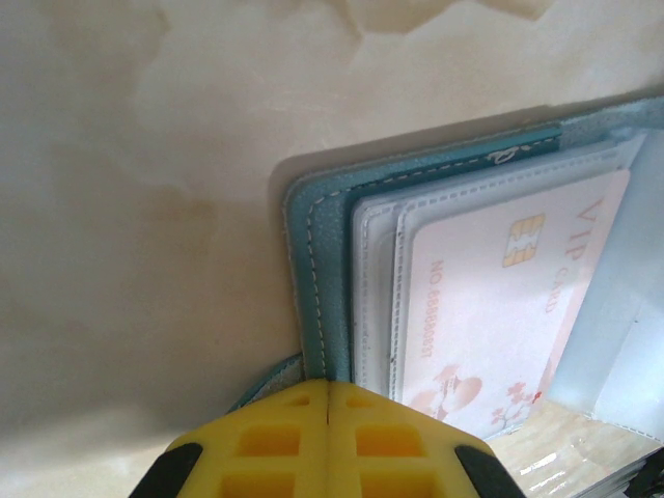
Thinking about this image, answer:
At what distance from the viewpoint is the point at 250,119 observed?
0.197 ft

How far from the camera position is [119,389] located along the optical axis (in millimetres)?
76

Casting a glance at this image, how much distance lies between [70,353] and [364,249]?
0.174 feet

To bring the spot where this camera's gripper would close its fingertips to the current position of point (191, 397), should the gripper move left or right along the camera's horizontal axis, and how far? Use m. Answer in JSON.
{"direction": "left", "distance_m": 0.028}

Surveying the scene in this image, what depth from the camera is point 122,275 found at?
64mm

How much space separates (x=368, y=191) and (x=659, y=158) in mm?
73

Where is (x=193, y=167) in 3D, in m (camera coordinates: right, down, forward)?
(-0.020, -0.013, 0.060)

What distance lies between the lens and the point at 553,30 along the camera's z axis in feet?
0.240

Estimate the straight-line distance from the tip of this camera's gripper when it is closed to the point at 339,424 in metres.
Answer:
0.023

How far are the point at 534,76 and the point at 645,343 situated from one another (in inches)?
3.52

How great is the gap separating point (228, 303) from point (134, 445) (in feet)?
0.128

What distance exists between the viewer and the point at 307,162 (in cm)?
6.7

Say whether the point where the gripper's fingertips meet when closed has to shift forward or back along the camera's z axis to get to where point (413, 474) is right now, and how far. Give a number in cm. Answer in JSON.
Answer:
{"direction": "back", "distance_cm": 3.4}

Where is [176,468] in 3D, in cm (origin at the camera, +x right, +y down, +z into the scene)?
(-2.1, 3.1, 5.8)

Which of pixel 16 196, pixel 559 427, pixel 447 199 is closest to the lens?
pixel 16 196

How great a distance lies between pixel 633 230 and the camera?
0.103 m

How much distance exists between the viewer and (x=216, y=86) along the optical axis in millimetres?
56

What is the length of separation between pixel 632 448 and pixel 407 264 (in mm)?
282

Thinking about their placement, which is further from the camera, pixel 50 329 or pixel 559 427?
pixel 559 427

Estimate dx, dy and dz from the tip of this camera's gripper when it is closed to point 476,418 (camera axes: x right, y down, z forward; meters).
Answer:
(0.044, 0.015, 0.025)

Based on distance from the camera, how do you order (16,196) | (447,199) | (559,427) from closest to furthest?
(16,196)
(447,199)
(559,427)

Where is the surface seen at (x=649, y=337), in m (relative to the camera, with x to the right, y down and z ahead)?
(0.093, 0.024, 0.116)

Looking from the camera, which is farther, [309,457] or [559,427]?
[559,427]

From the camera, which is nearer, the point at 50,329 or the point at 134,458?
the point at 50,329

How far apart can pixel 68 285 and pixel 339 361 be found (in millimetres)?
53

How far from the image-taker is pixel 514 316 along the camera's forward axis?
0.326 ft

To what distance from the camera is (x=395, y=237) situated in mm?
73
